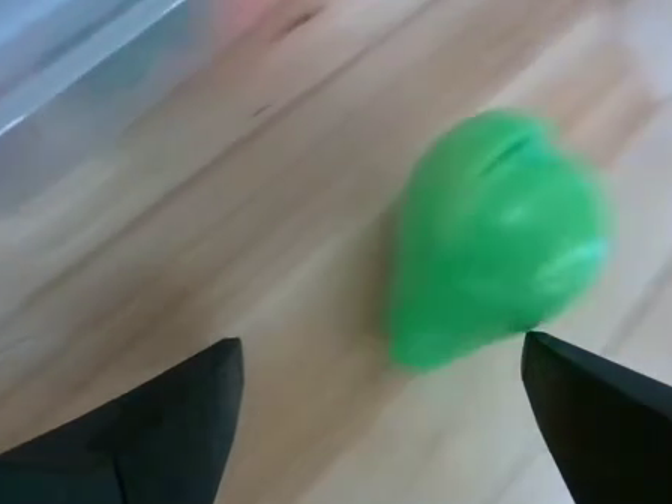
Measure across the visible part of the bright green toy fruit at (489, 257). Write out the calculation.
Real span ≈ 5.0 cm
Edges: (441, 136), (519, 330)
Apparent span = √((519 - 441)² + (330 - 136)²) = 209 px
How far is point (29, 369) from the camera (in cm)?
10.4
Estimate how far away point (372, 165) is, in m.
0.137
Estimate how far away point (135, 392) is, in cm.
7.7
